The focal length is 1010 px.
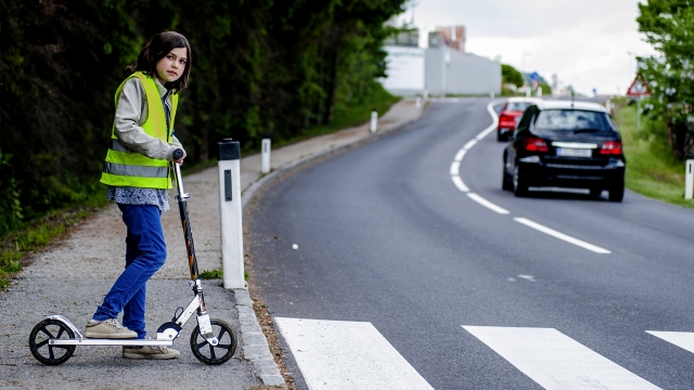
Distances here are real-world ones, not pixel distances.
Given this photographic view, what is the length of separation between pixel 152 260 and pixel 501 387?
199cm

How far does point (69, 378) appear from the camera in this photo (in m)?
4.99

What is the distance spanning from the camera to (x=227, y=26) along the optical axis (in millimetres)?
23734

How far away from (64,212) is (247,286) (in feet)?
20.5

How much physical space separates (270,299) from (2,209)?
6.99 metres

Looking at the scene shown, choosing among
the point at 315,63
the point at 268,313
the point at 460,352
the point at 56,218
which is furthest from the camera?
the point at 315,63

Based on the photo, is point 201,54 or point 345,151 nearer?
point 201,54

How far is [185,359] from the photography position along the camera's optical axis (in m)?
5.55

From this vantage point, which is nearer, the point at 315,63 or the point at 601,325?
the point at 601,325

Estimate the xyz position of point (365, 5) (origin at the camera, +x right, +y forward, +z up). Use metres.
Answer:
(0.72, 38.03, 7.16)

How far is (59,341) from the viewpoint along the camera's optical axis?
5.21 metres

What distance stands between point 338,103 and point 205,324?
44.1 meters

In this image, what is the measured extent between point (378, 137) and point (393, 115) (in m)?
14.2

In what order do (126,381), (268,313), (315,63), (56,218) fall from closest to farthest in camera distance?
(126,381), (268,313), (56,218), (315,63)

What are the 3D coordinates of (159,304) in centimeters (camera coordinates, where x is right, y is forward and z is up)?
(-130, 700, -77)

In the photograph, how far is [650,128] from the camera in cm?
3562

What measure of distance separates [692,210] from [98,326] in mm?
13684

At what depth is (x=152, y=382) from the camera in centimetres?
497

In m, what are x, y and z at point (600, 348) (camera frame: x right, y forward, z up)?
(1.59, 6.33, -0.97)

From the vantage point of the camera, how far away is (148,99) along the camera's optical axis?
5.34m

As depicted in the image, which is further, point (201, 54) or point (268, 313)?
point (201, 54)

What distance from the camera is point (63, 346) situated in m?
5.25

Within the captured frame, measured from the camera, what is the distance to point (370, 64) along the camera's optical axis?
59250 millimetres
